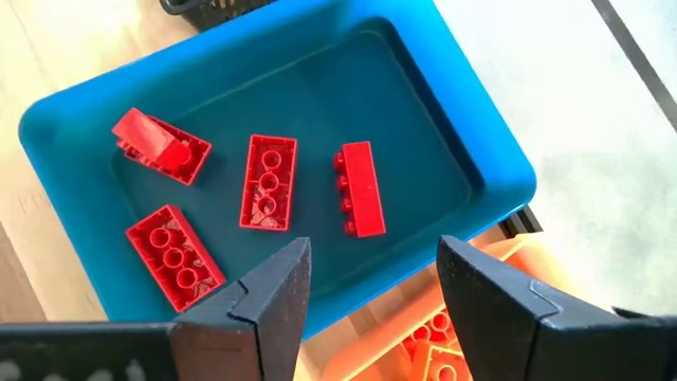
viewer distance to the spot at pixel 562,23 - 374 millimeters
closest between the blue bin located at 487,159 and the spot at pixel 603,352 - the spot at pixel 603,352
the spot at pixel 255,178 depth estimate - 246 millimeters
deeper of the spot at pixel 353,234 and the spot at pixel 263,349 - the spot at pixel 353,234
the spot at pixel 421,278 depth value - 265 millimeters
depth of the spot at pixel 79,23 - 264 millimeters
